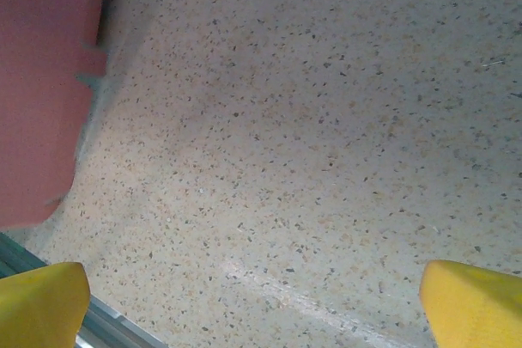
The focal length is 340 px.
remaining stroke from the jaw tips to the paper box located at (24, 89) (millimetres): 188
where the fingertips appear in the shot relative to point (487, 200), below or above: below
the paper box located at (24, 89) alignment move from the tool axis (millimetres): left: 178 / up: 2
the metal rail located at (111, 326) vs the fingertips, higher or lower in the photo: lower
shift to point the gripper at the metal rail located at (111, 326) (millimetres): left: 125 / down: 199
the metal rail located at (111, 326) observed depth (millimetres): 299
